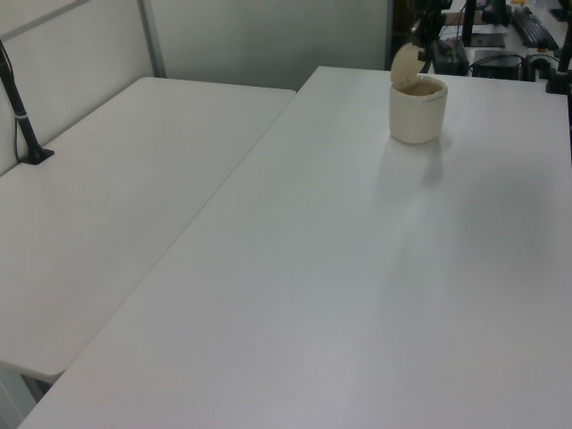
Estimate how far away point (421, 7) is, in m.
1.170
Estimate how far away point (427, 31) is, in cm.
121.2
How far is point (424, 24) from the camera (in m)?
1.188
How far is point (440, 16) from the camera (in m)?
1.207
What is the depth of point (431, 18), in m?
1.194
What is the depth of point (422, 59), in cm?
126.5
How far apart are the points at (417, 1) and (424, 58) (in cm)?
13.9
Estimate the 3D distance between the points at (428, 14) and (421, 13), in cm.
1.8
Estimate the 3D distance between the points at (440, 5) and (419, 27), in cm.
5.9
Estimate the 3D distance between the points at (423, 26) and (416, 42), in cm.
4.4
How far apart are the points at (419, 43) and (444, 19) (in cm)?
8.8
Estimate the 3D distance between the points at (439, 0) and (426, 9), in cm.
3.0
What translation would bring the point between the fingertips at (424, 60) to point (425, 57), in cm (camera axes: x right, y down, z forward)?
0.0, -0.2, -1.4
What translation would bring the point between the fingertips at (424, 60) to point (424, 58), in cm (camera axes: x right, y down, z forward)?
-0.2, 0.0, -1.5
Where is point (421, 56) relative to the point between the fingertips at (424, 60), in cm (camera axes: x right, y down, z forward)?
-1.0, -0.4, -1.3
